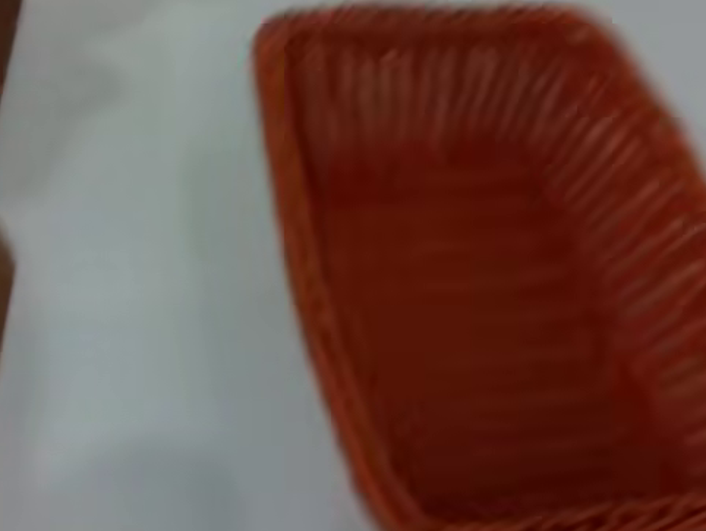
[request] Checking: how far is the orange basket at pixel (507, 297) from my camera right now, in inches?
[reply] ~17.9 inches
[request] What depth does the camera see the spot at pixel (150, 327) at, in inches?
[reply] ~16.8 inches
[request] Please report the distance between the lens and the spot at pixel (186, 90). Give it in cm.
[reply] ~53.2 centimeters
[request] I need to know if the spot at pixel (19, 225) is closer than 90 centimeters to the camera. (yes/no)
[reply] yes
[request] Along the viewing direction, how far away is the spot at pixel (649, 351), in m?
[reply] ~0.427 meters
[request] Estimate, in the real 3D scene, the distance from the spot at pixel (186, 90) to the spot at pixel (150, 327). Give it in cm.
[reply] ~17.1 centimeters
